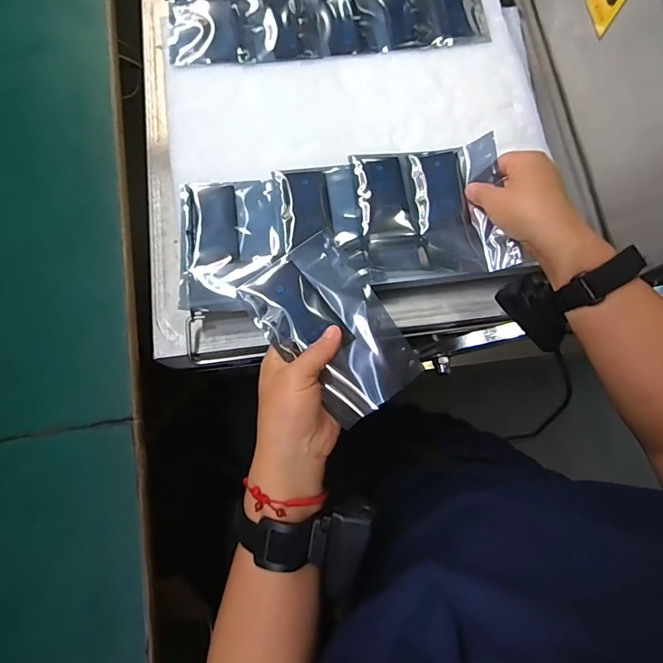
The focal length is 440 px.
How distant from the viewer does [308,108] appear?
0.48m

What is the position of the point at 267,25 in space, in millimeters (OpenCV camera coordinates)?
(-73, -353, 507)

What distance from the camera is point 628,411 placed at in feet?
1.20

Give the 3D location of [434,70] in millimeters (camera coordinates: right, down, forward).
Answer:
(117, -298, 500)

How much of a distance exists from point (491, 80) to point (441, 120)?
0.08m

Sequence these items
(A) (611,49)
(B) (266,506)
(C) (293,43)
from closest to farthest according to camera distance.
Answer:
(B) (266,506), (A) (611,49), (C) (293,43)

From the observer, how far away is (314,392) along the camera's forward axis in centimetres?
32.7

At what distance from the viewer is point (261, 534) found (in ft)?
1.04

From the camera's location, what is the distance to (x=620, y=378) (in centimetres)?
35.6

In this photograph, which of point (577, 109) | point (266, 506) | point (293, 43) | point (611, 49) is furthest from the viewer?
point (293, 43)

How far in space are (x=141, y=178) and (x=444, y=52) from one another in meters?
0.37

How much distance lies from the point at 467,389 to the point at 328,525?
74.9 cm

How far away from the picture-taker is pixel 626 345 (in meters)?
0.35

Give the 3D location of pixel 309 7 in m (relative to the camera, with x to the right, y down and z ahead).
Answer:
(-0.026, -0.375, 0.507)

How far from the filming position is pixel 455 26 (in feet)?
1.72

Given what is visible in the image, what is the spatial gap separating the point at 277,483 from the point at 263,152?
1.113 feet

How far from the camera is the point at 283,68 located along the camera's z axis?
0.49 m

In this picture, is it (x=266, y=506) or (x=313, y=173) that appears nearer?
(x=266, y=506)

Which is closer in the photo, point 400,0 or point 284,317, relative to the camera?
point 284,317

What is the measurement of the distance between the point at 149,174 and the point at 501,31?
44.4 cm

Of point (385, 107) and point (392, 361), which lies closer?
point (392, 361)

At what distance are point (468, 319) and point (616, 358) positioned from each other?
0.14 metres

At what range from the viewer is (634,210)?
1.294 ft
